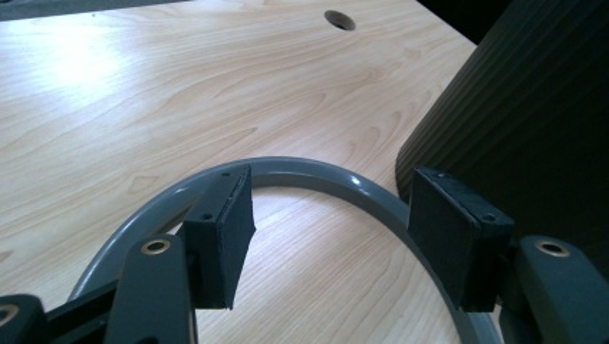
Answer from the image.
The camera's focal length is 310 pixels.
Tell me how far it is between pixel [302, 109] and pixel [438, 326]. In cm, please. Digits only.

21.5

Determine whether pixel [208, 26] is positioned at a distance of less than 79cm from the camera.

Yes

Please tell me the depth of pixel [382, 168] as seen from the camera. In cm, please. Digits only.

29.4

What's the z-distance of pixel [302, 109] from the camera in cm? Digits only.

30.6

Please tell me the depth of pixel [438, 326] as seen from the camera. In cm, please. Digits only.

21.9

